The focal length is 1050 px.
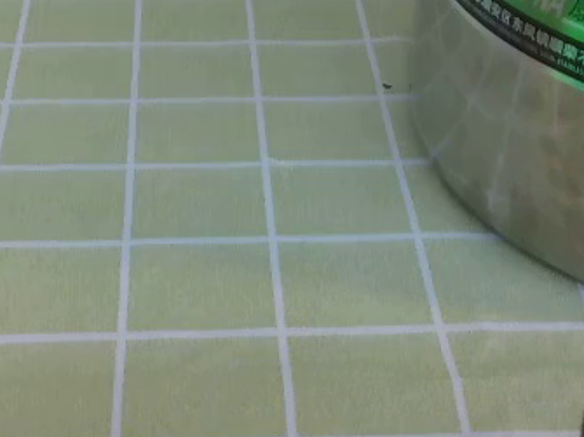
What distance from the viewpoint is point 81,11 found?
0.469 meters

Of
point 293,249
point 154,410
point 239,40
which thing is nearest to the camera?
point 154,410

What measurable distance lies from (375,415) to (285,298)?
5.3 centimetres

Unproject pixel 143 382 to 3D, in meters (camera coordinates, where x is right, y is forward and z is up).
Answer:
(-0.044, 0.312, -0.049)

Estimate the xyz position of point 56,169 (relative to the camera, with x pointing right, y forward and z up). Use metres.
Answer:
(-0.087, 0.384, 0.018)

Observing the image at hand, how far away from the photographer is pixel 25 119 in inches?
16.03

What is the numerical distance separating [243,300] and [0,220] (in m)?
0.092

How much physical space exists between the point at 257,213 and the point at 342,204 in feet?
0.103

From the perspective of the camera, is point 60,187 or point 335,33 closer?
point 60,187

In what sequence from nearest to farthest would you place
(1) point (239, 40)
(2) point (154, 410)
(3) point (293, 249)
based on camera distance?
(2) point (154, 410)
(3) point (293, 249)
(1) point (239, 40)

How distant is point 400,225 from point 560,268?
5.6 centimetres

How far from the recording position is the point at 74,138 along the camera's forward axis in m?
0.399

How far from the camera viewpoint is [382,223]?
37.1cm

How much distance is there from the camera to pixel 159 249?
0.355m

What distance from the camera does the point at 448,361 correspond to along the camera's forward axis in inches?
12.80

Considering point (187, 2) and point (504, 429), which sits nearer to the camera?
point (504, 429)

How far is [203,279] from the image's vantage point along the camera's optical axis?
346mm

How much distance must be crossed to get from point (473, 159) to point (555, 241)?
1.50 inches

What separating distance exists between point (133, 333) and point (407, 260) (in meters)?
0.096

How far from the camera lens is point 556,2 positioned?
295 mm

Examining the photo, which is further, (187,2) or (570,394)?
(187,2)

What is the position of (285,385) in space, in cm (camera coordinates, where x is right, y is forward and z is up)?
(-0.2, 31.4, -5.0)

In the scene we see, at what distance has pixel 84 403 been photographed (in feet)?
1.001
